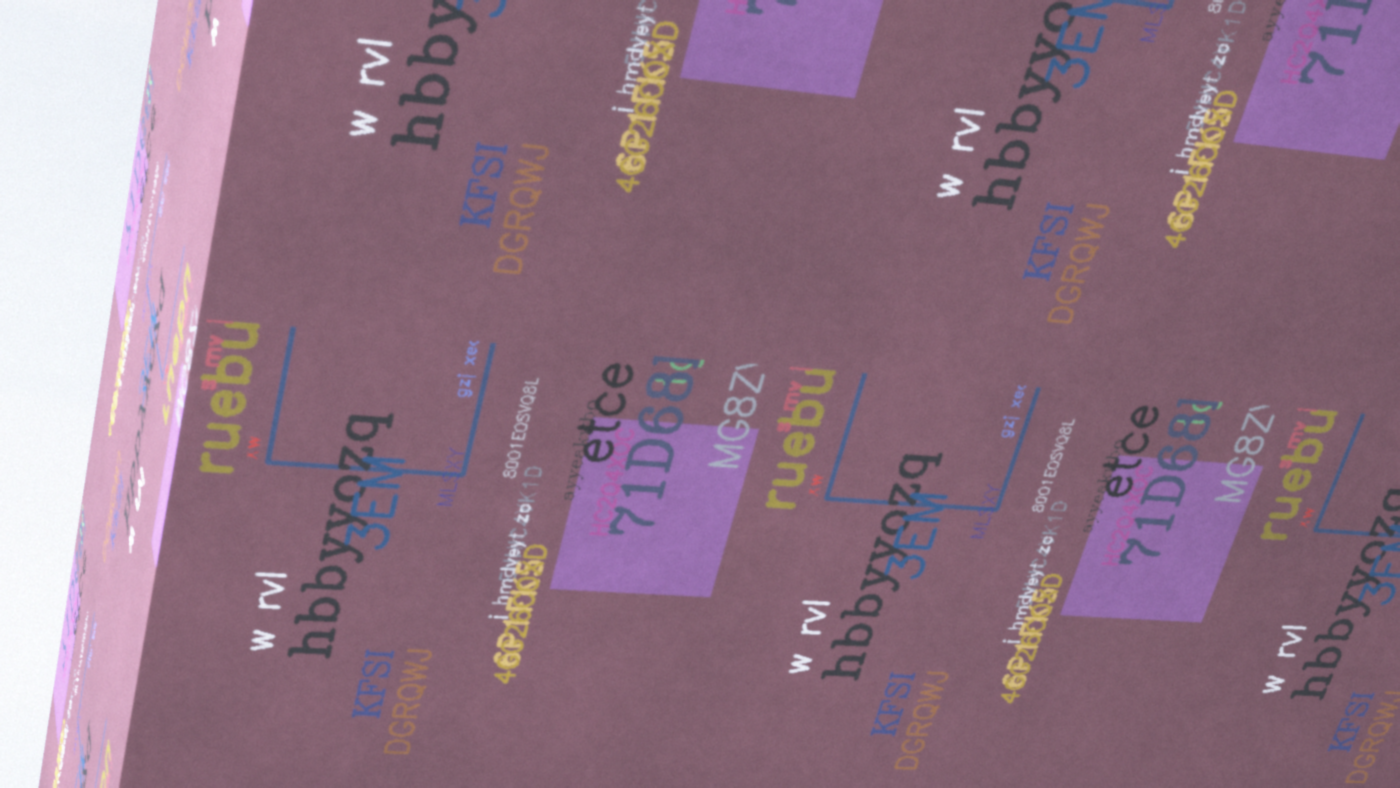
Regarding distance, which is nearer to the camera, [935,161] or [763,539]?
[935,161]

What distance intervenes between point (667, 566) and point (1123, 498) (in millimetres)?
54

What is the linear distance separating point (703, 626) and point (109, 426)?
0.078 metres

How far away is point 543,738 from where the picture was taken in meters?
0.315

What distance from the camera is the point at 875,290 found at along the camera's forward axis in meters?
0.293

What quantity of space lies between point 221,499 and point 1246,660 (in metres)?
0.127

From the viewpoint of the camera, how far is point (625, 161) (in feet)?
0.910

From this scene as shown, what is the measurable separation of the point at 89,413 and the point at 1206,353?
268mm

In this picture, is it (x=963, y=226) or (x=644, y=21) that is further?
(x=963, y=226)

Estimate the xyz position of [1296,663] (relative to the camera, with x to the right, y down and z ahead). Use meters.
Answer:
(0.073, 0.033, 0.338)

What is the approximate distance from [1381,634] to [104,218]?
1.070 ft

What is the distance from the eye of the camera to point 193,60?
29.1 cm

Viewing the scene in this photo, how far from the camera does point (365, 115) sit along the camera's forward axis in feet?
0.878

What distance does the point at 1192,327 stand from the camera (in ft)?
1.005

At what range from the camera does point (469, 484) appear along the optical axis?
29.4 cm

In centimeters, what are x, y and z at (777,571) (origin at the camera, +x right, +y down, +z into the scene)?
(0.9, 2.0, 31.0)

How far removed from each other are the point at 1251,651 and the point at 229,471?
0.128m

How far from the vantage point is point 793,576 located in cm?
31.1

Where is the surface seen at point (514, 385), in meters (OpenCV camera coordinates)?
(-0.019, -0.001, 0.289)

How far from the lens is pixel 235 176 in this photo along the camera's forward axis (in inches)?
10.54
